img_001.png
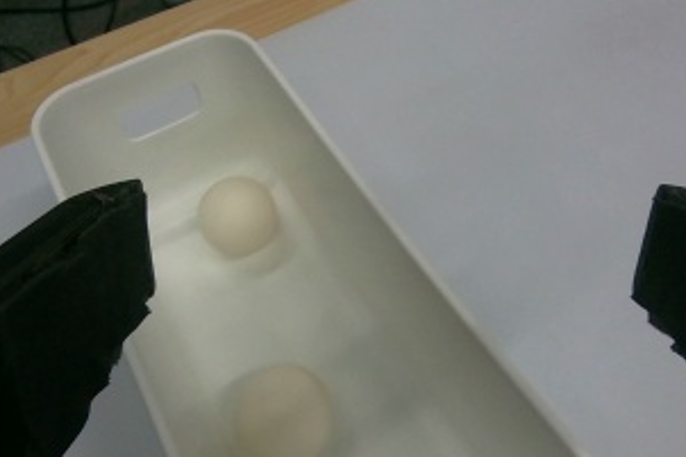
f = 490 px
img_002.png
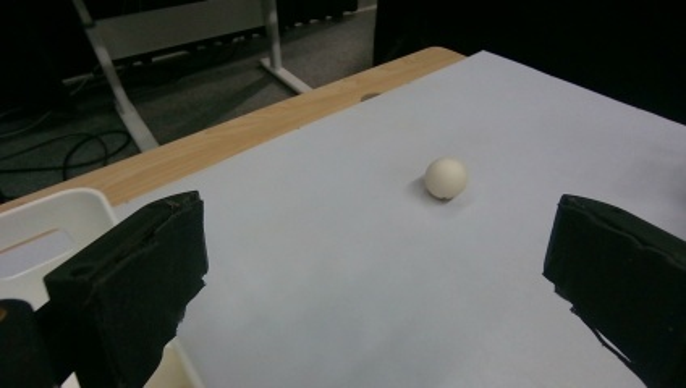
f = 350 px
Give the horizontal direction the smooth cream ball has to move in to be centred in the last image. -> left
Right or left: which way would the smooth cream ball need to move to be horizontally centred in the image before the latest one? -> right
